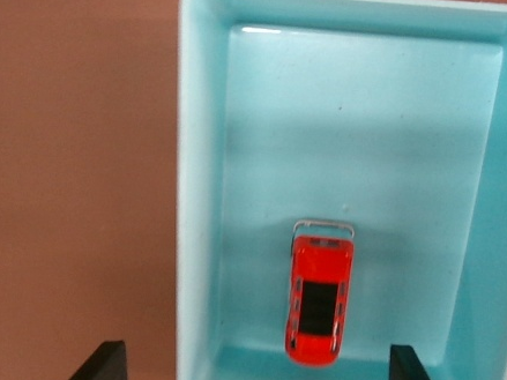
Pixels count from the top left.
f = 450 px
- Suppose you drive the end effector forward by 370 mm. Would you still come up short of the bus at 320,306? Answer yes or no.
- no
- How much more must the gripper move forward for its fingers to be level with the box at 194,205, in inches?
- 6.3 in
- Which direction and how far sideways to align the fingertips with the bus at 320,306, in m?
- right: 0.035 m
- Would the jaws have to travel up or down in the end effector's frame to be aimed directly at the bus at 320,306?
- down
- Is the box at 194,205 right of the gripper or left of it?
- left
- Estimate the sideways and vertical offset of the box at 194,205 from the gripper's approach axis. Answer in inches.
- left: 2.2 in; up: 1.3 in
